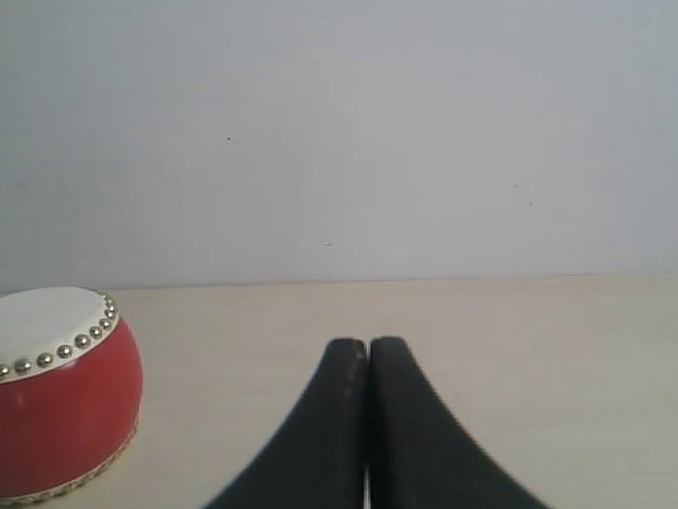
In three-dimensional space, how far apart are pixel (529,418) and pixel (471,371)? Tell me briefly.
Roughly 2.7 inches in a straight line.
I want to know how far pixel (401,171) is from the camera. Answer in a sentence.
The depth is 26.1 inches.
Depth reading at pixel (529,418)? Tell me briefly.
19.1 inches or so.
I want to know how far pixel (459,413) is from the camera. Tell me briefly.
Roughly 19.6 inches from the viewpoint.
distance from pixel (459,413) to pixel (142,328)? Answer in a sentence.
It comes to 12.8 inches.
How far does pixel (422,280) sit from pixel (370,171)? Tell me briefly.
Roughly 5.0 inches in a straight line.
How far does the camera sit from pixel (370,171)? Tell me briefly.
26.3 inches or so.
does pixel (422,280) sit closer to the lens than pixel (471,371) does
No.
